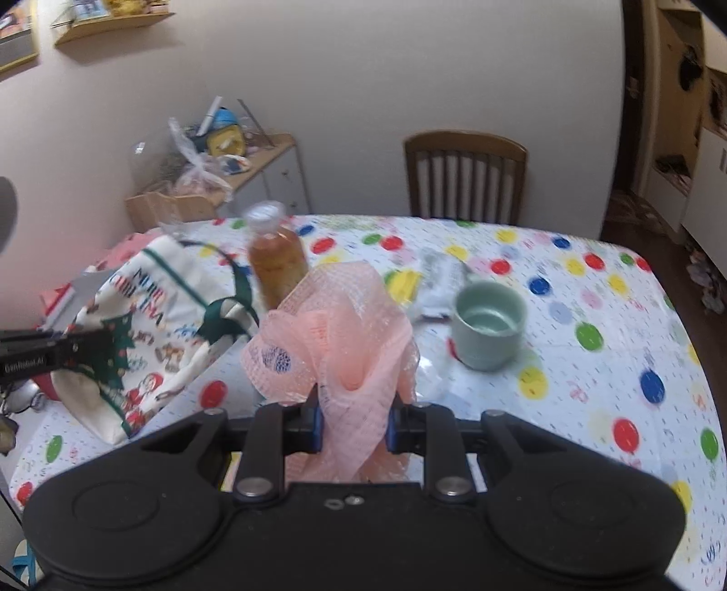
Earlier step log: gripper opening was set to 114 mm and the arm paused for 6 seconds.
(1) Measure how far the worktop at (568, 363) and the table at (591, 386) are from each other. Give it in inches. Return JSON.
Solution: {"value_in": 1.7}
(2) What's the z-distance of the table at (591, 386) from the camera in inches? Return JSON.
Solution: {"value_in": 13.1}
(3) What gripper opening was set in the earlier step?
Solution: The gripper opening was set to 114 mm.
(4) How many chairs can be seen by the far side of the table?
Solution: Just one chair.
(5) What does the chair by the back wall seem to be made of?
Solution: The chair appears to be made of brown wood.
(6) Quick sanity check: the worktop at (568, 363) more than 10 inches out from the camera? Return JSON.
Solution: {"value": true}
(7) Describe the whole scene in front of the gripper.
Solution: A table with a colourful polka-dot cover stands in a room with pale walls, with a chair behind it and a cluttered cabinet in the left corner. On the table are a pale green cup, a container of amber-brown contents and some cloth items. The gripper is in front of a sheer pink cloth, and a white bag with a Christmas design is on the left.
